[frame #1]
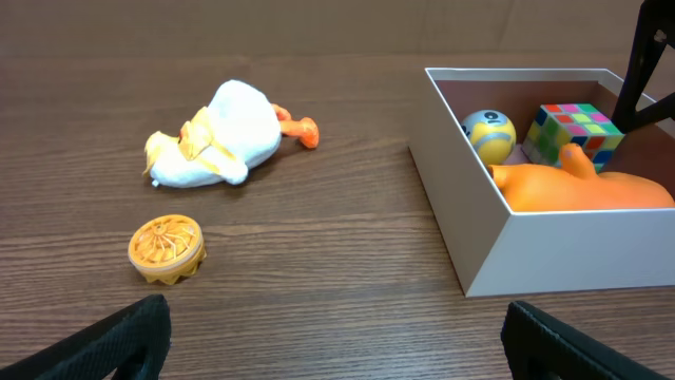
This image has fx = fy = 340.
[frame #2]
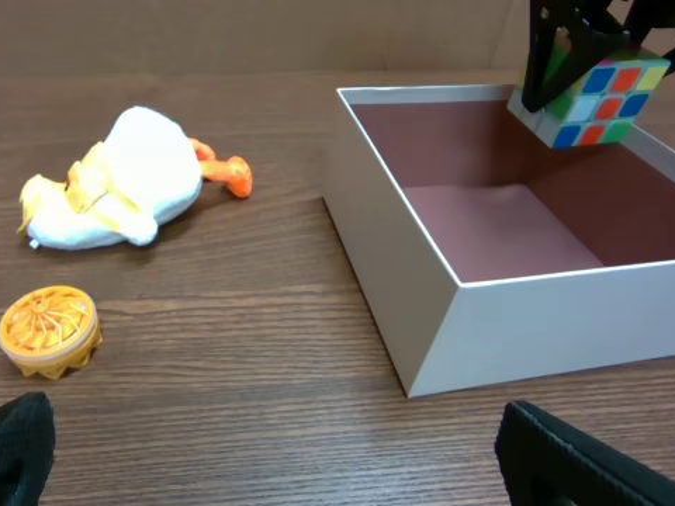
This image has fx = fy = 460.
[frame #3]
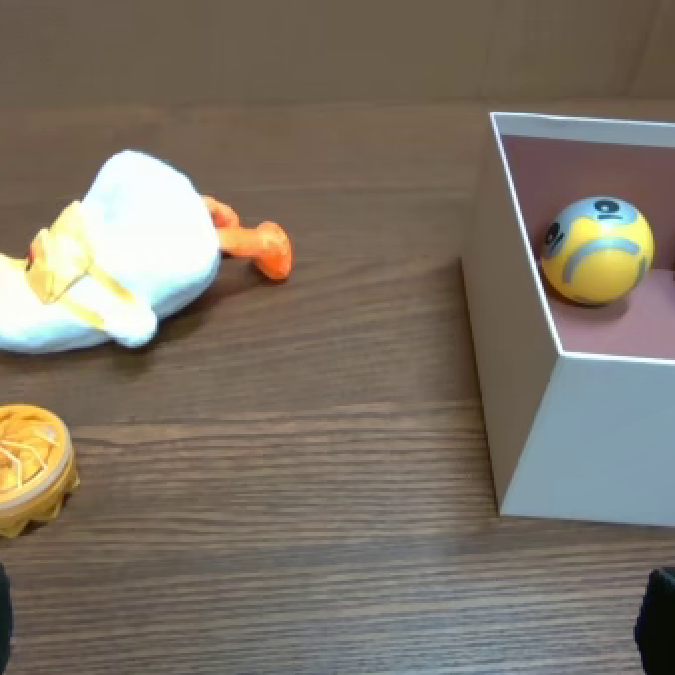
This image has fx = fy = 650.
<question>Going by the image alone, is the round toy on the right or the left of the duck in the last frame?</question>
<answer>Right</answer>
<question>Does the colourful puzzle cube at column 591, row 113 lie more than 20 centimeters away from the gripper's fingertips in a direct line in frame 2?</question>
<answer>Yes</answer>
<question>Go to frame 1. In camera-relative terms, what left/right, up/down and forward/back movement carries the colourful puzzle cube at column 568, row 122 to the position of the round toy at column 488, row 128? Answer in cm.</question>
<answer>7.9 centimeters to the left, 0.6 centimeters down and 0.1 centimeters back</answer>
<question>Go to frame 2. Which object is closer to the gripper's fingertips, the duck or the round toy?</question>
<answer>The round toy</answer>
